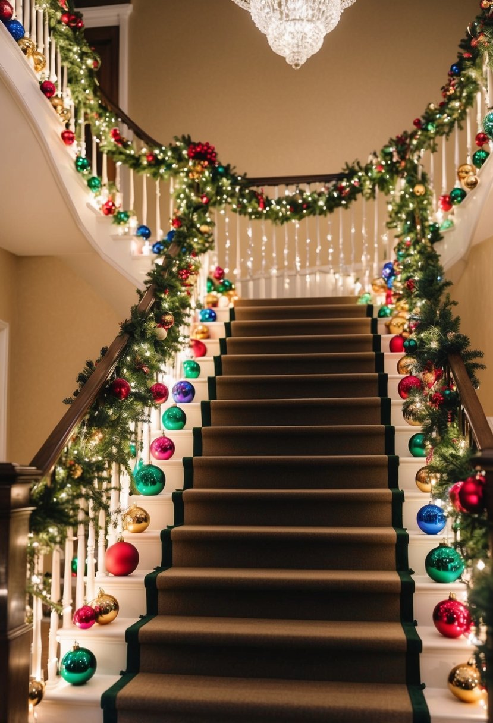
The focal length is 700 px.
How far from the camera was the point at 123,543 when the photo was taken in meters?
3.38

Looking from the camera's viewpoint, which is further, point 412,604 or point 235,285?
point 235,285

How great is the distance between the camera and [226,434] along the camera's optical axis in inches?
168

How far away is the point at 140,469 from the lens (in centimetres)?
386

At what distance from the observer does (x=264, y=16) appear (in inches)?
197

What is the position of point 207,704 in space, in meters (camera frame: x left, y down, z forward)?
(0.15, 1.32, 2.70)

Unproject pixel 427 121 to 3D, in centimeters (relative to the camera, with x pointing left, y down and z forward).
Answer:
(-138, -183, 533)

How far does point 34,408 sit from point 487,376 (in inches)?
169

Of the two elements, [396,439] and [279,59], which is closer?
[396,439]

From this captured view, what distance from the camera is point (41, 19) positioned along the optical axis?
482 cm

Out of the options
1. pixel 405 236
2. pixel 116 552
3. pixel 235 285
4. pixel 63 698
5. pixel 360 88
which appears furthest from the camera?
pixel 360 88

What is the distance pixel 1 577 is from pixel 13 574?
0.05 meters

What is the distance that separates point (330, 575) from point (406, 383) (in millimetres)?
1472

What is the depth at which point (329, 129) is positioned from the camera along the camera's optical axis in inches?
324

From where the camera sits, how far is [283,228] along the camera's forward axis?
26.5 ft

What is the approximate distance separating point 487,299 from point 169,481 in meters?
3.03

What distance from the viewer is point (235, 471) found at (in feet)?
13.1

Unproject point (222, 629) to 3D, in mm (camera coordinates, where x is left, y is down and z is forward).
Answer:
(103, 1155, 3014)

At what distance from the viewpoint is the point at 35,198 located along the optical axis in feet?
16.8

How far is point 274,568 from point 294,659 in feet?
1.83

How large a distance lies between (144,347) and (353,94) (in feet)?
18.1

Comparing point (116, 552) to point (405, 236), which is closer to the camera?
point (116, 552)

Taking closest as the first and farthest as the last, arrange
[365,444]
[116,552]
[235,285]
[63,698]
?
[63,698], [116,552], [365,444], [235,285]
